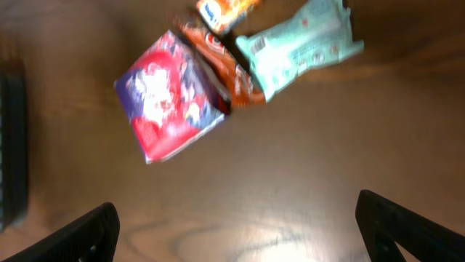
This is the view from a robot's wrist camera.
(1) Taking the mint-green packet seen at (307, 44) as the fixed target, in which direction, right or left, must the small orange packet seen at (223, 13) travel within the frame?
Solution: Right.
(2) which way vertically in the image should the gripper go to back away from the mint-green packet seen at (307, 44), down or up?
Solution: Down.
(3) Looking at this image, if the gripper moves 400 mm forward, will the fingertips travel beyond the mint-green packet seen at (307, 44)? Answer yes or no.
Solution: Yes.
